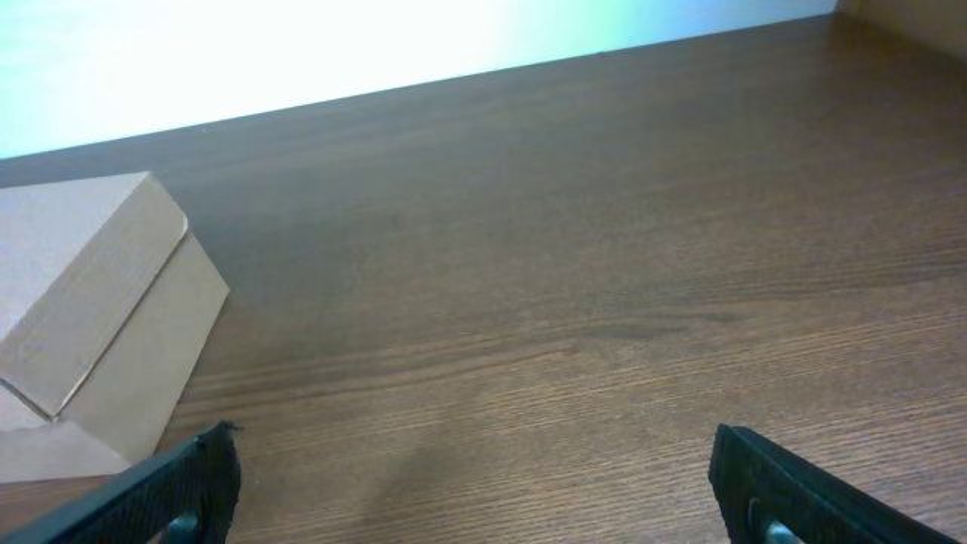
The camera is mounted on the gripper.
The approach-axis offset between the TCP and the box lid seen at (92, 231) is 150 millimetres.
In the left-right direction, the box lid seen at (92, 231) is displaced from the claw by 190 millimetres to the left.
